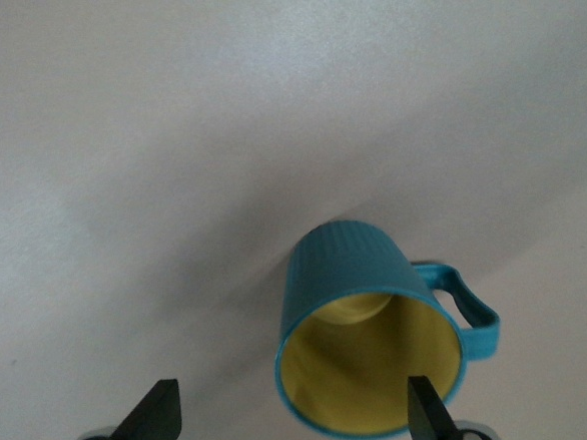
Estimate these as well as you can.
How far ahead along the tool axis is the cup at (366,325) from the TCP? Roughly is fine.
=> 10 centimetres.
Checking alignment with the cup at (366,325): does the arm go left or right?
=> Right.
